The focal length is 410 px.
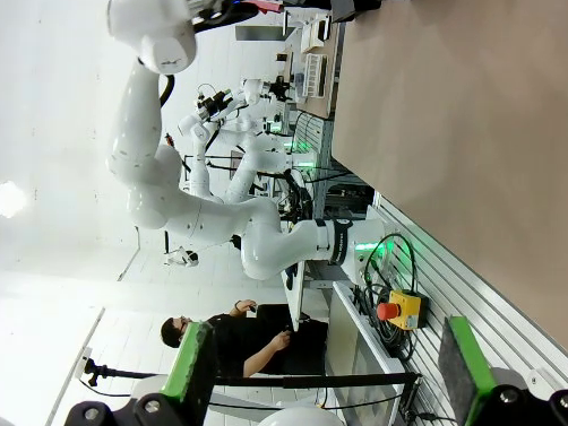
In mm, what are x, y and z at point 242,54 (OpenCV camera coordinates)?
(-533, -1966, 4825)

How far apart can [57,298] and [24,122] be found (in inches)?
94.21

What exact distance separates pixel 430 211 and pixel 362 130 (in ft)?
1.362

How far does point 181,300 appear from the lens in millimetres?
3965

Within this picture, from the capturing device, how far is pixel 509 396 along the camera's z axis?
88 mm

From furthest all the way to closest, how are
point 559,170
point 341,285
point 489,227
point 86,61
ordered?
point 86,61 → point 341,285 → point 489,227 → point 559,170

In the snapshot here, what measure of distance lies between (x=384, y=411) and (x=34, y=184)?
5213 mm

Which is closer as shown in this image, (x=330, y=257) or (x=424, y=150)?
(x=424, y=150)

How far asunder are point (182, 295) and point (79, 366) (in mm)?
1384

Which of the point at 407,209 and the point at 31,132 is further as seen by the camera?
the point at 31,132

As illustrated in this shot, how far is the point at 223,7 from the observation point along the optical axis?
568 millimetres

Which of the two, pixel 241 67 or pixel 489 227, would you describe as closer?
pixel 489 227

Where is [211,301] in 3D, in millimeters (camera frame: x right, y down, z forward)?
(-737, 879, 3996)

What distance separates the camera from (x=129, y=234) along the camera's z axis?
16.638ft

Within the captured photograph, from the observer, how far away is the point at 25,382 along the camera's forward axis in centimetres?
257.8

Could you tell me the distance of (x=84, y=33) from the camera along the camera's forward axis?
438.3 centimetres

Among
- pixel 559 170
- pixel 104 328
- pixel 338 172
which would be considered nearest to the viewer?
pixel 559 170

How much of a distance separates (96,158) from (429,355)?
488.3 cm

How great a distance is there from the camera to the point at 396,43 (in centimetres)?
75.0

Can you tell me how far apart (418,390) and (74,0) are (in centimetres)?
551.1

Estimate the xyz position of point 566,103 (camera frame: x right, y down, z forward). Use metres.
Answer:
(0.264, -0.105, 0.311)

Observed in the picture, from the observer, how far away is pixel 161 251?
498.9 cm

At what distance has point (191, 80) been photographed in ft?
15.783
